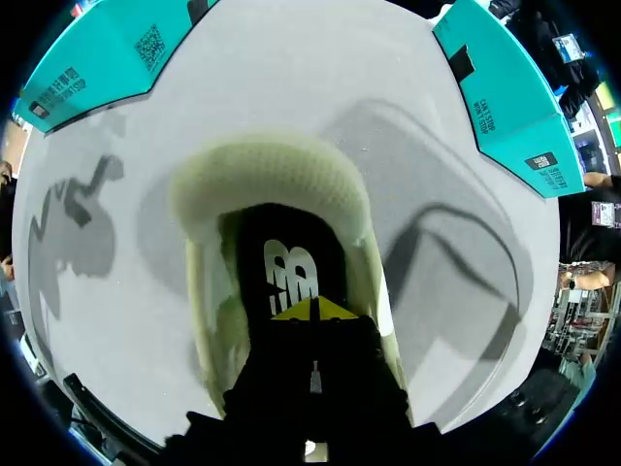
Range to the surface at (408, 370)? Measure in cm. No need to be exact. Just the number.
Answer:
16
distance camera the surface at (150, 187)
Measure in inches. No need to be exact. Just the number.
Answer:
5
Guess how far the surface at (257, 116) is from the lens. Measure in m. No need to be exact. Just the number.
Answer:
0.15
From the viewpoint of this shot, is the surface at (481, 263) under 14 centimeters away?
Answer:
No
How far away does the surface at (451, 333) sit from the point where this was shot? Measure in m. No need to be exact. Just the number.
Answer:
0.17
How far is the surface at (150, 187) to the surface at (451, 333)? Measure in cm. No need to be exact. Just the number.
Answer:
34
